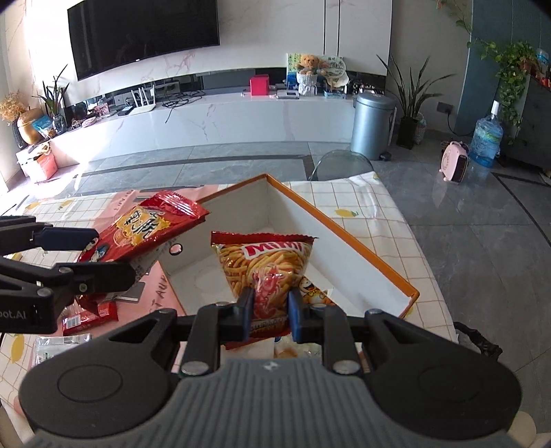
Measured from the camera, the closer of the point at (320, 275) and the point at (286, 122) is the point at (320, 275).
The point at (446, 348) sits 0.06 meters from the camera.
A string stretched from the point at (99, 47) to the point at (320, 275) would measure 2.11 meters.
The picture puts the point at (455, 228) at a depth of 1.04 meters.
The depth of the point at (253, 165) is 1.46 meters.
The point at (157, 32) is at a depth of 1.21 meters.
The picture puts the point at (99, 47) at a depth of 1.19 meters.
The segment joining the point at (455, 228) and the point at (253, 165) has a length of 1.16 meters.
